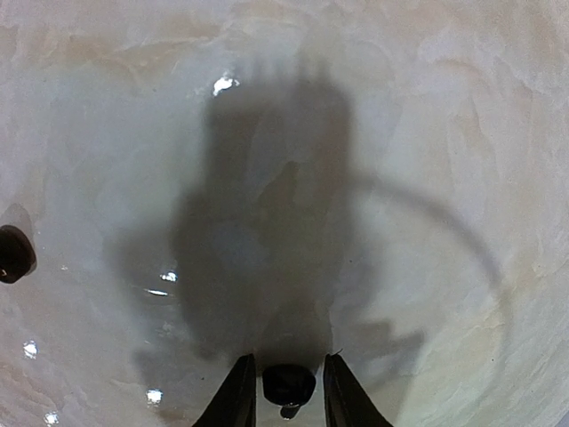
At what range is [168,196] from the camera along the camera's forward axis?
7.5 centimetres

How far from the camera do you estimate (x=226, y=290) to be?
0.277 feet

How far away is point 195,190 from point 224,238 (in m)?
0.015

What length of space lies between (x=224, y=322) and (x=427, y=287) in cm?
6.7

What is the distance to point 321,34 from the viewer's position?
0.067 m

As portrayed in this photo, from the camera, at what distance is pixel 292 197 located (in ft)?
0.257

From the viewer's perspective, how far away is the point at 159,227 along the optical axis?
7.7 centimetres

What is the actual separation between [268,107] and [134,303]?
0.069 metres

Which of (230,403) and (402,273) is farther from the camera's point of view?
(402,273)

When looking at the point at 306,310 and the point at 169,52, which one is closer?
the point at 169,52

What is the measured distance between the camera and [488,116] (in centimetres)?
7.8

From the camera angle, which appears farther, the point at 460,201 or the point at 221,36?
the point at 460,201

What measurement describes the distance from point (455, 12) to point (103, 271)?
0.431 ft

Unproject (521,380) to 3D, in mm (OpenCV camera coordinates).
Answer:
(148, 105, 129)

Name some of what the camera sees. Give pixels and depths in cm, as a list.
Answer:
- black earbud (288, 384): 8.8 cm

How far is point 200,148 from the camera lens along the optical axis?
72mm

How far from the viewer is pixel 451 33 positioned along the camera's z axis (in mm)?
69

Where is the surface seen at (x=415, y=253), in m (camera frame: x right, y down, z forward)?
(0.040, 0.013, 0.088)
